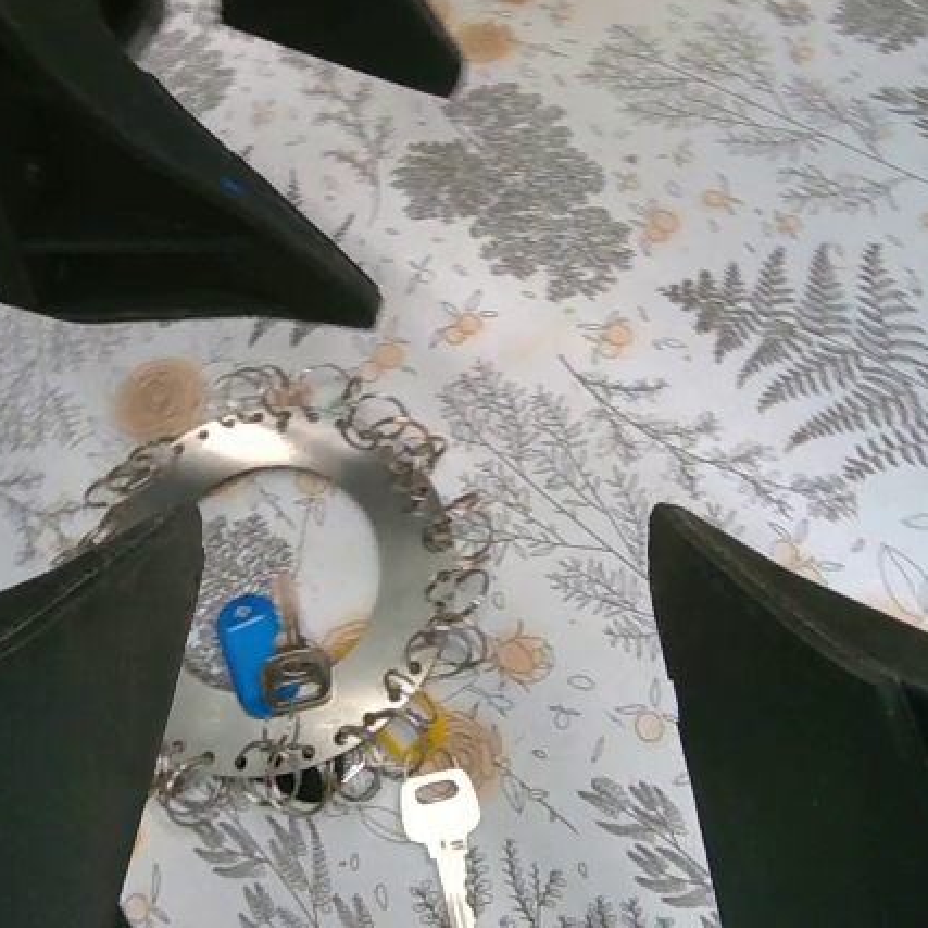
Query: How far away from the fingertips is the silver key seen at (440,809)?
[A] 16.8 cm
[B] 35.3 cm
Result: [A]
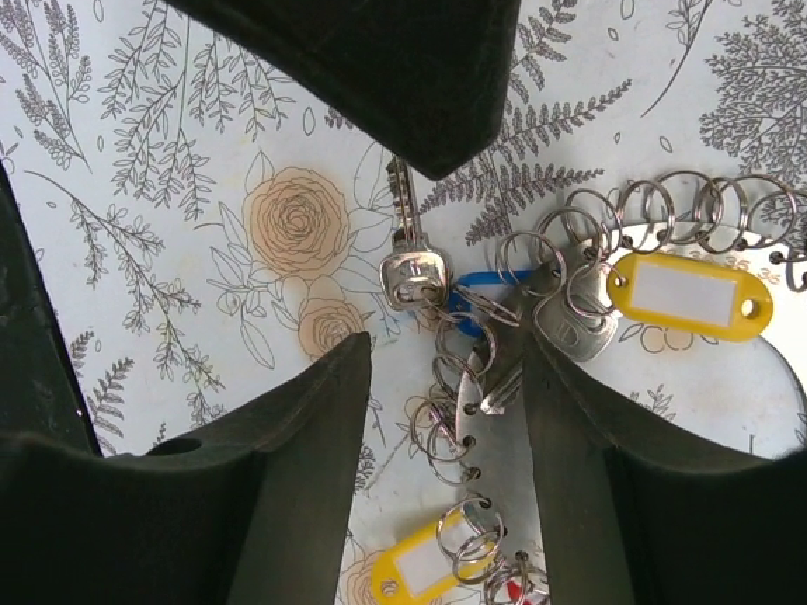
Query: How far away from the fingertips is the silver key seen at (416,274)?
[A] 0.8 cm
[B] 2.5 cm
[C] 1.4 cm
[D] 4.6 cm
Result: [D]
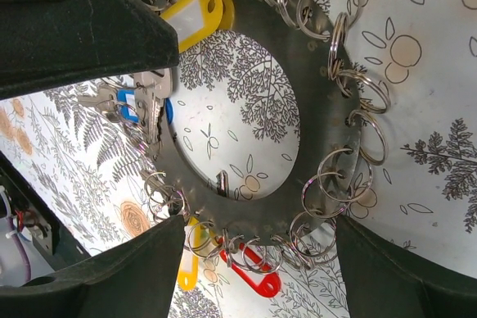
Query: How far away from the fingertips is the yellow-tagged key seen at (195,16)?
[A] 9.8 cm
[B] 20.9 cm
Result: [A]
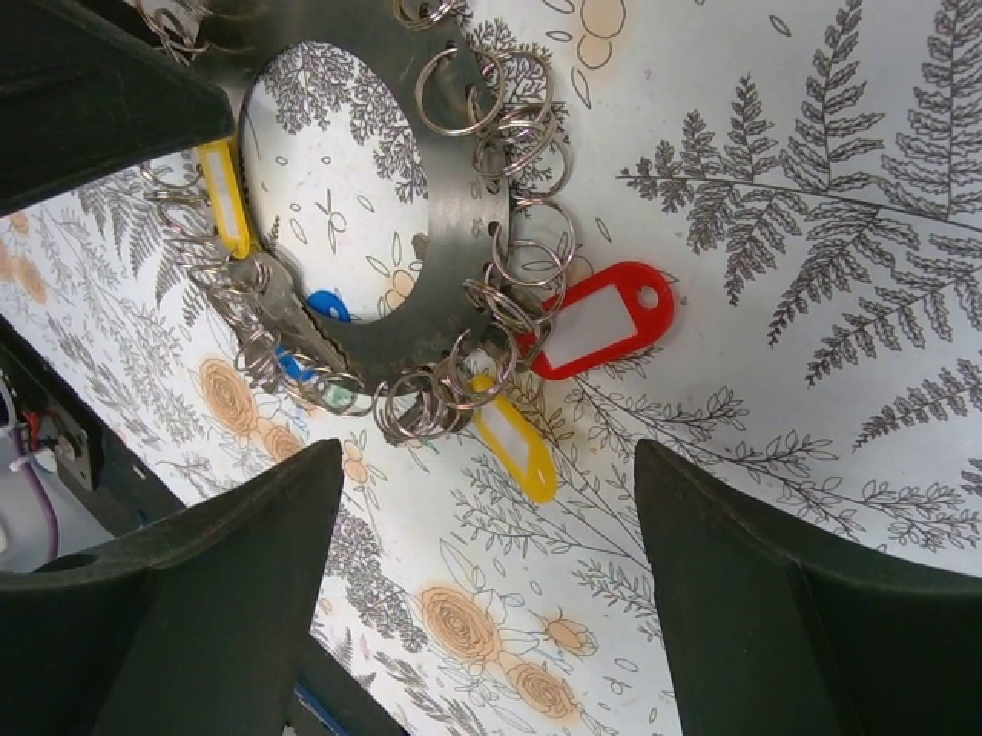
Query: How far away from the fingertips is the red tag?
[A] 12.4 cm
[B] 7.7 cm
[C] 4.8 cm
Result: [C]
